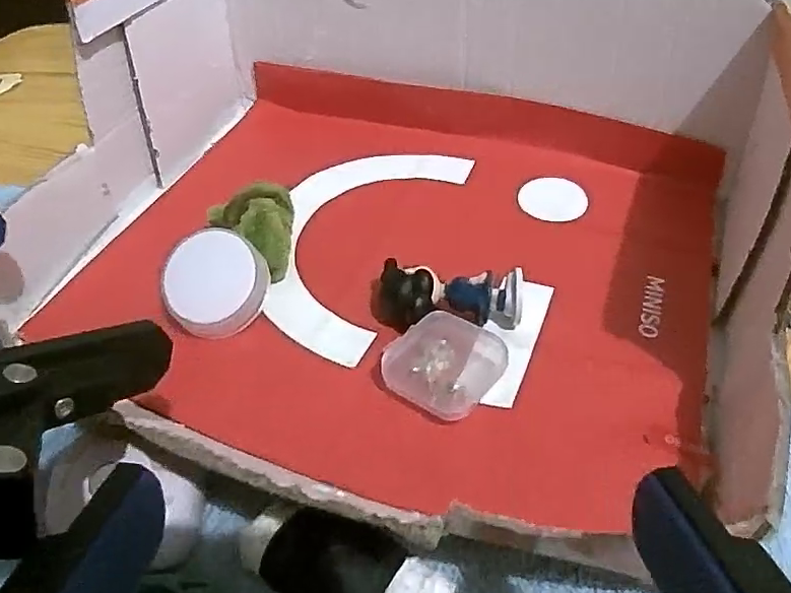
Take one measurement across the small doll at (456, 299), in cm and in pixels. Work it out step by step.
True size: about 5.2 cm
Opposite edges: (377, 293), (520, 304)
Size in the image = sqrt((520 - 377)^2 + (304 - 293)^2) = 143 px
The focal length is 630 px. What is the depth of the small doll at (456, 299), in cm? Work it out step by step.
Depth = focal length * true size / size in the image = 630 * 5.2 / 143 = 22.9 cm
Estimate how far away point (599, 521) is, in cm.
16.2
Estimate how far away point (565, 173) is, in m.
0.291
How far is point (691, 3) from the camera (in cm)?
22.4
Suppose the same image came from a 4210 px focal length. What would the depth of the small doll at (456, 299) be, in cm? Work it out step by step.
Depth = focal length * true size / size in the image = 4210 * 5.2 / 143 = 153.1 cm
